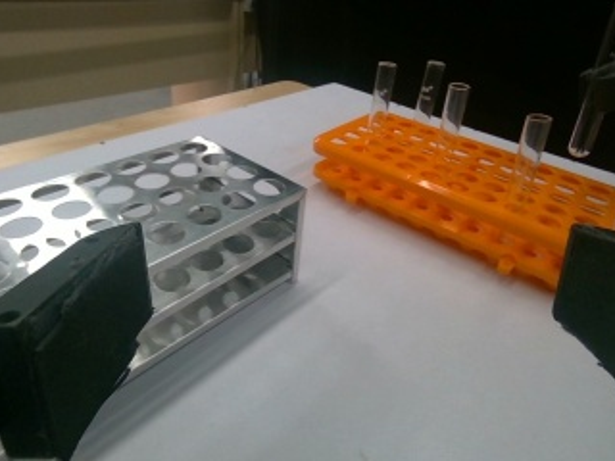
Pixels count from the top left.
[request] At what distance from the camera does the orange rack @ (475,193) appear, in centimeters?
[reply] 32.0
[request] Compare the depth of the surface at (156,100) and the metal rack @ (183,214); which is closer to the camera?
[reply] metal rack @ (183,214)
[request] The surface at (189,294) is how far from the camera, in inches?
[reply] 8.4
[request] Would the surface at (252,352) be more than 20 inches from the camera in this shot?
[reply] Nope.
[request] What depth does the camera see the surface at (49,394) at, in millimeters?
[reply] 58
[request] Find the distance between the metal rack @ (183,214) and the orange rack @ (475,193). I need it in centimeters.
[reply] 22.0
